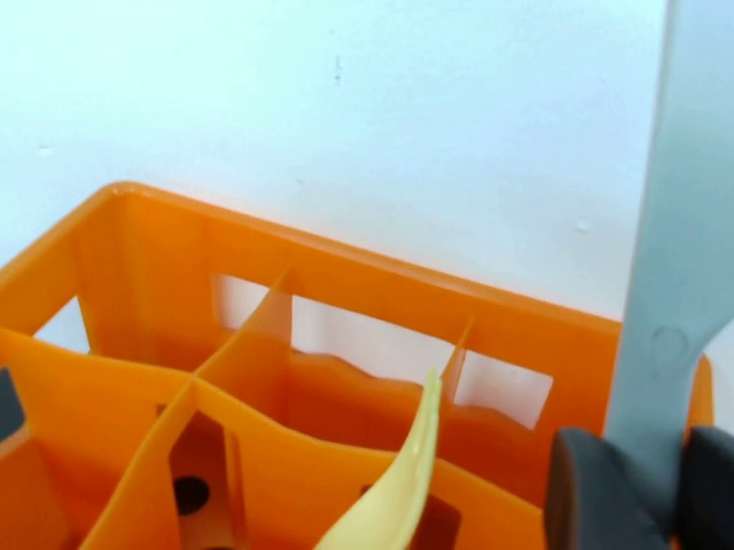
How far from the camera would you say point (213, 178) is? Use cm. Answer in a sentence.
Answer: I'd estimate 24.3 cm.
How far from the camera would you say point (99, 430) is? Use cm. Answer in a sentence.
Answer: I'd estimate 21.3 cm.
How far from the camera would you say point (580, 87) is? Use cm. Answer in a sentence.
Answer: I'd estimate 18.1 cm.
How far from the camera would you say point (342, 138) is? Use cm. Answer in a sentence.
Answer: I'd estimate 21.6 cm.
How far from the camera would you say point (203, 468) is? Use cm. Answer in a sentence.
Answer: I'd estimate 28.4 cm.
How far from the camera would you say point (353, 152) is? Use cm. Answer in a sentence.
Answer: I'd estimate 21.8 cm.
